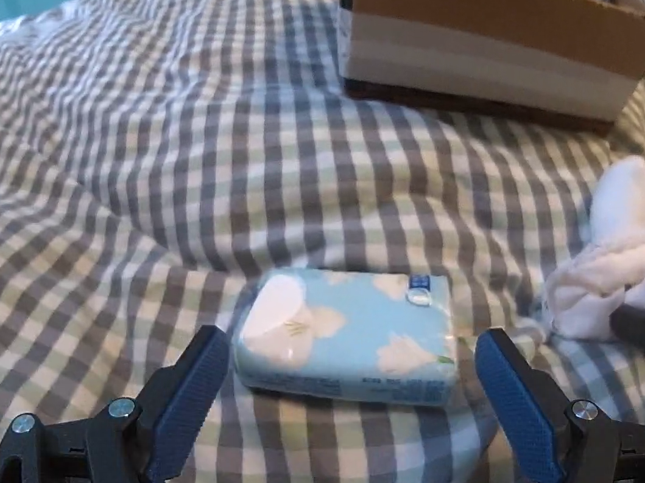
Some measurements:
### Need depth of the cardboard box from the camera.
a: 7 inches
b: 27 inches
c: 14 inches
a: 7 inches

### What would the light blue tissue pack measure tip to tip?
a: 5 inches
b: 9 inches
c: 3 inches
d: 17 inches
c: 3 inches

